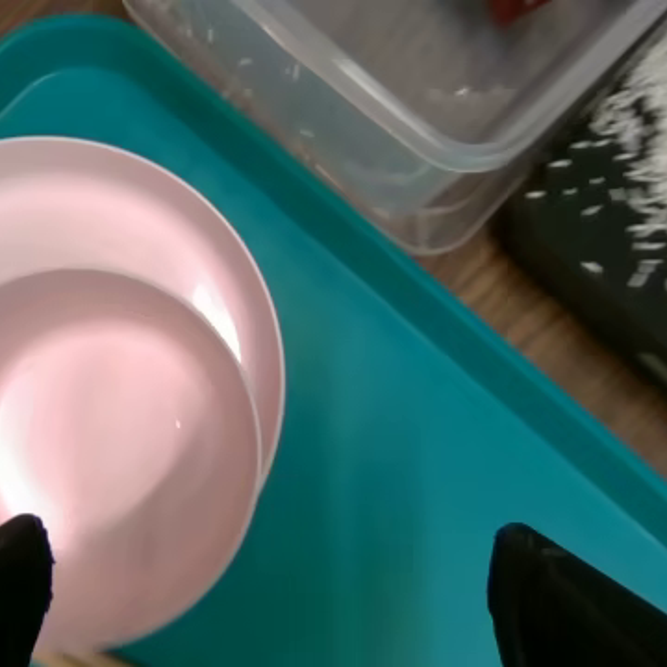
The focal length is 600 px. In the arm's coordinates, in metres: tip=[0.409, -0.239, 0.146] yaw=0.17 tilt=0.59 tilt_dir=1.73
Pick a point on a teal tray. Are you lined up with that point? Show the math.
Teal tray: at (441, 447)
Spot straight below the gripper: (266, 484)
Gap right in the picture ≈ 0.071 m
Gap up in the picture ≈ 0.009 m
Picture right, in the arm's axes = (cos(yaw), sin(yaw)) = (cos(0.17), sin(0.17)) = (0.986, 0.169)
Picture up, in the arm's axes = (-sin(yaw), cos(yaw)) = (-0.169, 0.986)
Move = gap right × picture right + gap up × picture up = 0.071 × (0.986, 0.169) + 0.009 × (-0.169, 0.986) = (0.068, 0.021) m
Goal = tip + move = (0.409, -0.239) + (0.068, 0.021) = (0.477, -0.218) m
Length of the move = √(0.068² + 0.021²) = 0.071 m
Lined up (within 0.02 m)? 0.071 ≥ 0.02, so no
